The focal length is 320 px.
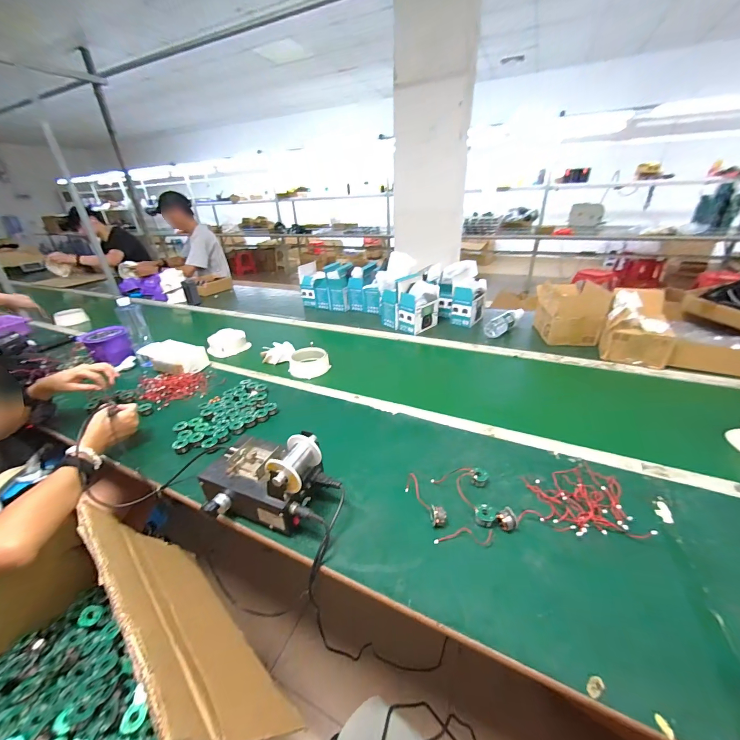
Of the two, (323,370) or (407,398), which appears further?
(407,398)

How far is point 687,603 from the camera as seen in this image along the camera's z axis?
42.2 centimetres

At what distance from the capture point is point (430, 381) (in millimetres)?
1367

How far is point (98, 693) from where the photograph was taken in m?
0.47

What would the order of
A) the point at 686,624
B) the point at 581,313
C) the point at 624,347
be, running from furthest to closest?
1. the point at 581,313
2. the point at 624,347
3. the point at 686,624

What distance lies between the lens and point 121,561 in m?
0.49

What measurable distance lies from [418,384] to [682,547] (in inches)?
37.62

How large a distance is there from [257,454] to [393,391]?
86.9 cm

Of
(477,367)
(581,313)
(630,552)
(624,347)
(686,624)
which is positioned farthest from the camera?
(477,367)

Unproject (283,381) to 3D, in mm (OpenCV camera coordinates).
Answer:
(-267, 34, 973)

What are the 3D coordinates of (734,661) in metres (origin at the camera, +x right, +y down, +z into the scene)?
(0.423, 0.338, 0.367)

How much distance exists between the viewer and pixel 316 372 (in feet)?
3.34

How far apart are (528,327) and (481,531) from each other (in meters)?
1.03

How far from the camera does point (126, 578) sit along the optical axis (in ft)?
1.52

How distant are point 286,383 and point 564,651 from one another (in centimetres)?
81.5

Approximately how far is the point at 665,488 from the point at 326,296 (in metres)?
1.35

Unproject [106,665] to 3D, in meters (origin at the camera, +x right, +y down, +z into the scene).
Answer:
(-0.408, 0.457, 0.489)

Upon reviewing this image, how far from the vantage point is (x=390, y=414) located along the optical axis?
785mm

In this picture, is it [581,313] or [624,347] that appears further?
[581,313]

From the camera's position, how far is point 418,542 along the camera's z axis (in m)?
0.51

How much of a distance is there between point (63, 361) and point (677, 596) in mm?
1607

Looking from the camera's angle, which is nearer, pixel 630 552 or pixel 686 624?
pixel 686 624

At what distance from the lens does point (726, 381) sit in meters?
0.87
